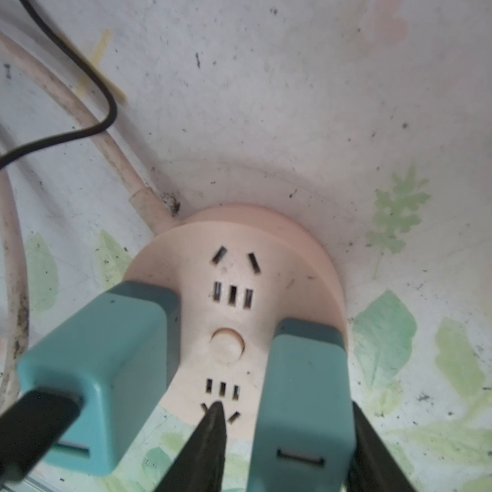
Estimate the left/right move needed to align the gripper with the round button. Left 2 cm.
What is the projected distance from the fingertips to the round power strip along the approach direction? 3 cm.
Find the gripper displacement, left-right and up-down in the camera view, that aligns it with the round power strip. Left 1 cm, up 3 cm.
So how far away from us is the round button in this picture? 11 cm.
